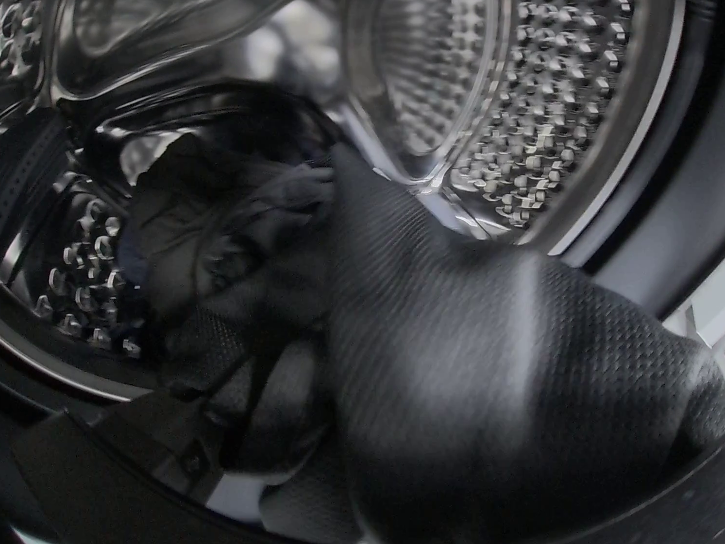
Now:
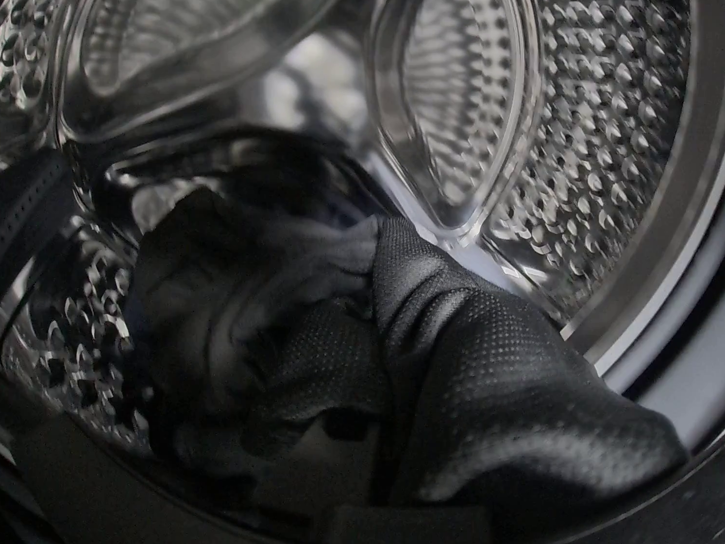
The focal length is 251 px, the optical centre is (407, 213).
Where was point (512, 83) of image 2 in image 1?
[482, 48]
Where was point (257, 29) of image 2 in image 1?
out of view
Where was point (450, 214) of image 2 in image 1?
[414, 165]
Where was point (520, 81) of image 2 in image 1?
[490, 46]
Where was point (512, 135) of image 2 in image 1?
[477, 96]
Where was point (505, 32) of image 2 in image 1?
[482, 0]
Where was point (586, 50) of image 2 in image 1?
[553, 23]
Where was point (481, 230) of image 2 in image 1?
[442, 182]
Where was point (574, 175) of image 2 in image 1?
[529, 135]
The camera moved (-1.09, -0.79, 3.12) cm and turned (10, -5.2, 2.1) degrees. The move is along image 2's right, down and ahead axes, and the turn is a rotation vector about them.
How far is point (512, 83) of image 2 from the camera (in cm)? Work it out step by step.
In image 1: (482, 48)
Lens distortion: too large to triangulate
Estimated depth ≈ 27.8 cm
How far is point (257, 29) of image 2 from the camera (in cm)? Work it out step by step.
In image 1: out of view, so can't triangulate
Estimated depth ≈ 13.1 cm
